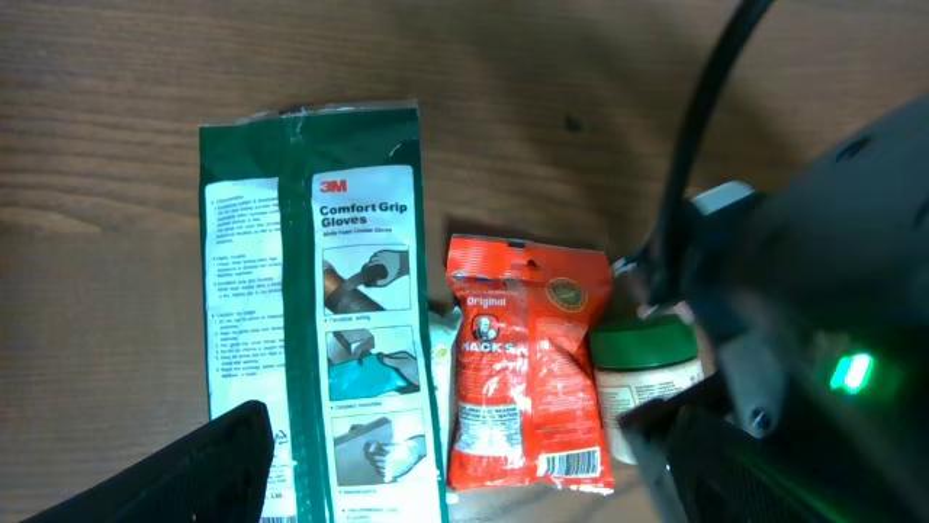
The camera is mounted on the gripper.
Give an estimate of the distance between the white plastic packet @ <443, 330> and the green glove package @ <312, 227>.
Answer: Roughly 0.098 meters.
